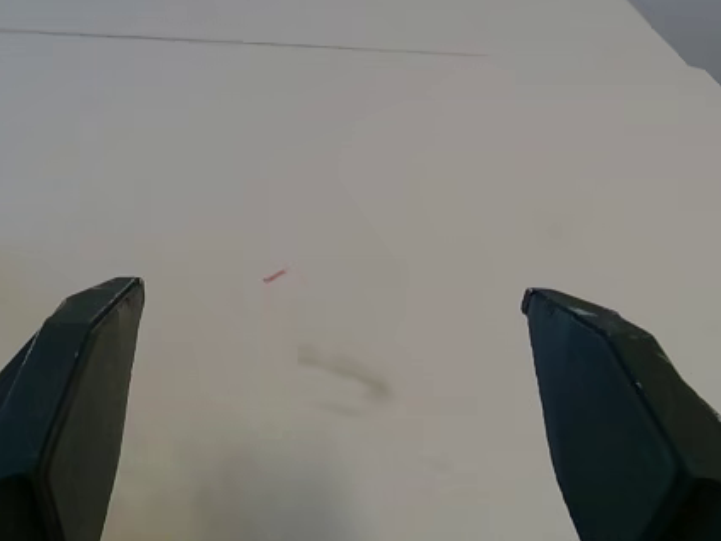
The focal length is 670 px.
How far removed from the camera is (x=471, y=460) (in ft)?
0.628

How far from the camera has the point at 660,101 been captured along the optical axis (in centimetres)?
35.6

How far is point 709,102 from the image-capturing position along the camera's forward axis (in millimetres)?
358

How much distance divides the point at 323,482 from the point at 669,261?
16.2 cm

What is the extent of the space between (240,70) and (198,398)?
21.2 centimetres

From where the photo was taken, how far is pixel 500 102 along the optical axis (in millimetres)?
344

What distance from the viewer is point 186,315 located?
0.731 feet

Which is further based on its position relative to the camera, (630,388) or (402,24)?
(402,24)

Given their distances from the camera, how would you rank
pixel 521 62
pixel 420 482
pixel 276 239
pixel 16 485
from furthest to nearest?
pixel 521 62 > pixel 276 239 > pixel 420 482 > pixel 16 485

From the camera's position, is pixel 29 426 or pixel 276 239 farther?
pixel 276 239

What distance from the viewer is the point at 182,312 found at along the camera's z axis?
22.3 cm

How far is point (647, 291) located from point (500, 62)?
179 millimetres

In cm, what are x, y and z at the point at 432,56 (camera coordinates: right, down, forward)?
(4.0, -11.9, 37.7)

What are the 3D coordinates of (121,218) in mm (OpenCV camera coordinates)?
(-94, -20, 256)

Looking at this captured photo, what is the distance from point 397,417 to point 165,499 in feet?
0.228

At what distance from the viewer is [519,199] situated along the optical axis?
11.26 inches

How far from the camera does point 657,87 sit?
36.8 centimetres

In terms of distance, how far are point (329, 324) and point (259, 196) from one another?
0.075 m

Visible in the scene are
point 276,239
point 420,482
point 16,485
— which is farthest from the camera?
point 276,239

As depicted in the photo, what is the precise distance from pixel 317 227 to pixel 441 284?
54 mm

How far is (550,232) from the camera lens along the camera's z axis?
0.271m

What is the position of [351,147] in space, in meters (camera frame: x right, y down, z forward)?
(-0.005, -0.056, 0.306)
